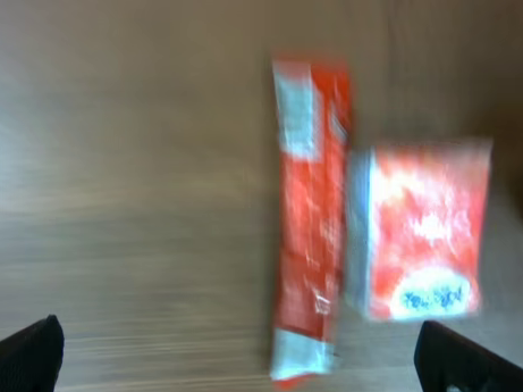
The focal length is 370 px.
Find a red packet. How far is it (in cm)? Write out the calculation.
Position in the image: (312, 83)
Edge pixels: (310, 374), (312, 63)
Size in the image = sqrt((312 - 310)^2 + (374 - 63)^2) = 311 px
Actual size: about 14.7 cm
Distance from the camera = focal length * actual size / size in the image = 370 * 14.7 / 311 = 17.5 cm
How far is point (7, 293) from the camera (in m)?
0.169
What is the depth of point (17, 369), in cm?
7.6
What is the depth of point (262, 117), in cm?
16.7
